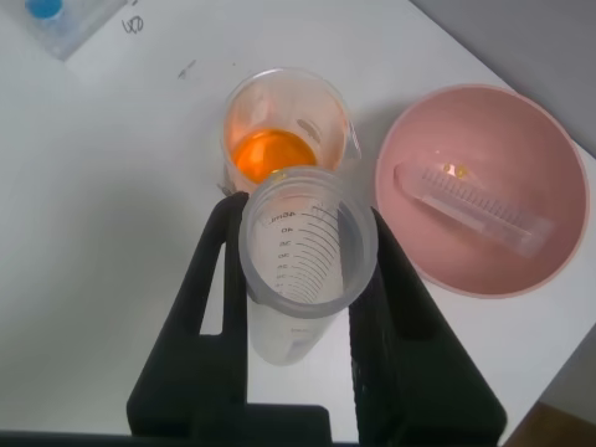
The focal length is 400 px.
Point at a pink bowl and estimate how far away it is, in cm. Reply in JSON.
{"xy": [477, 124], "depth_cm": 31.1}
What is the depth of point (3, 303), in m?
0.318
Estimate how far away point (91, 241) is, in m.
0.328
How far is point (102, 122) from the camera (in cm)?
34.2
